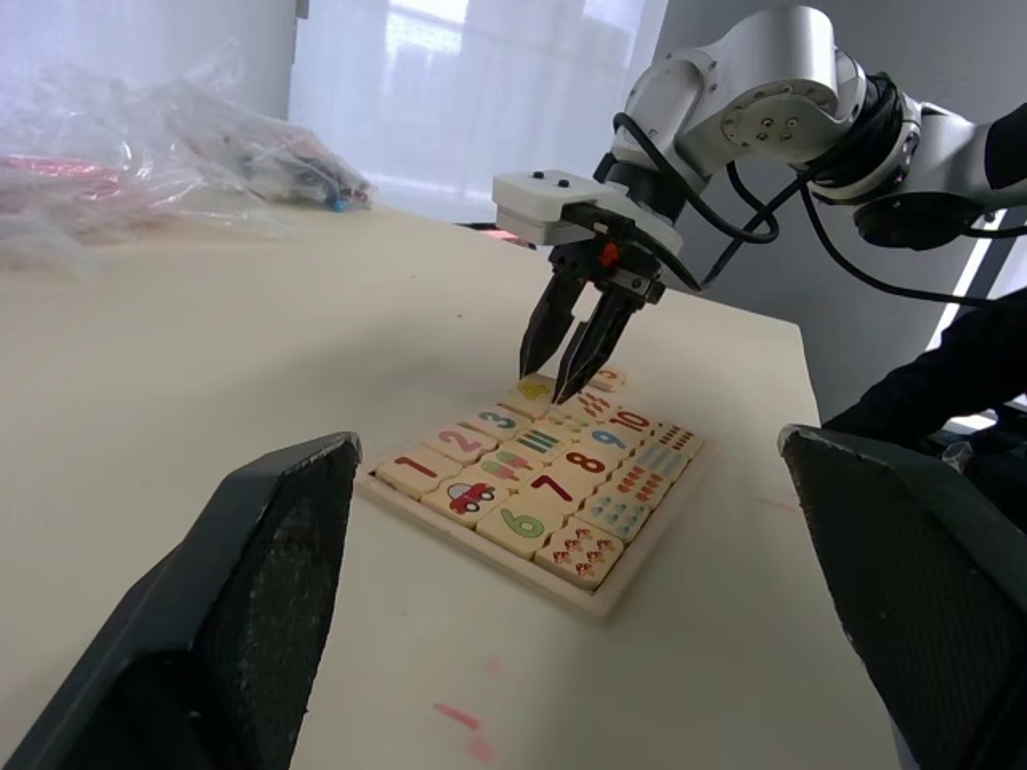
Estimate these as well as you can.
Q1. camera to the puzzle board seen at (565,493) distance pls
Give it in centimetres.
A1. 30.1

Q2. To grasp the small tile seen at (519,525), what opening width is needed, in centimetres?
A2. 2.6

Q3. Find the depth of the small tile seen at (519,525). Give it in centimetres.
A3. 27.1

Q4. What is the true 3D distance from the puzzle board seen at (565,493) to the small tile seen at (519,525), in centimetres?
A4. 3.9

